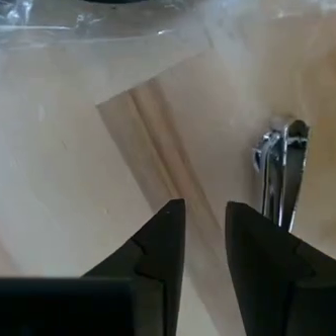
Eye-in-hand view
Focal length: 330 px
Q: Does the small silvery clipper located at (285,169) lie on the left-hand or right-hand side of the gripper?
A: right
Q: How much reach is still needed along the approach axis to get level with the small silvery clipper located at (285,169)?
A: 0.010 m
